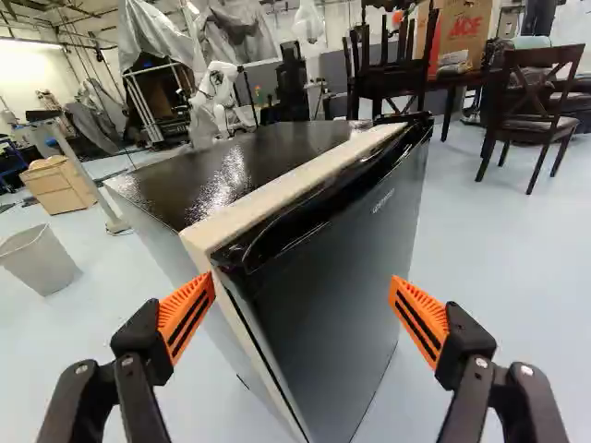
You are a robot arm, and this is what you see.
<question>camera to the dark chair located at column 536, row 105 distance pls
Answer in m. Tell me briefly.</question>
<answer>It's about 1.38 metres away.</answer>
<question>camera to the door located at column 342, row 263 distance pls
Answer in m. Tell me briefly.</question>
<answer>It's about 0.27 metres away.</answer>
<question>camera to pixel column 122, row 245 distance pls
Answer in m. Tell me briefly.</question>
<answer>It's about 1.75 metres away.</answer>
